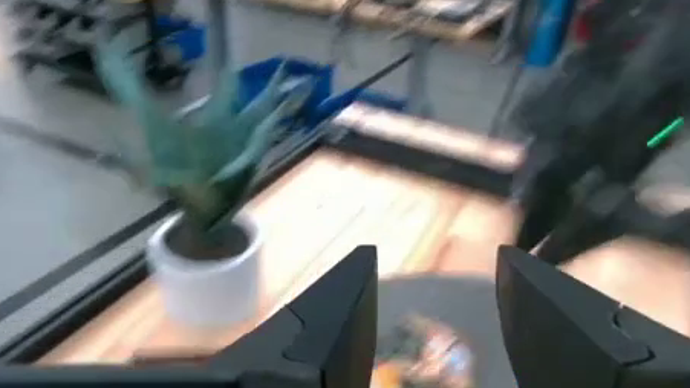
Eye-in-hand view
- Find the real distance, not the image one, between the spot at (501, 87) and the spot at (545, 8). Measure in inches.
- Roughly 32.9 in.
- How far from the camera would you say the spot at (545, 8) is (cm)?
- Around 369.0 cm.
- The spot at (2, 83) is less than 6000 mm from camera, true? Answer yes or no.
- Yes.
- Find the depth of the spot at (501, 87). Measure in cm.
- 347.4 cm.
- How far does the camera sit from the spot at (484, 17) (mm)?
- Estimated at 1966 mm.
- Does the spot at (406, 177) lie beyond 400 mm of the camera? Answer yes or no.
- Yes.
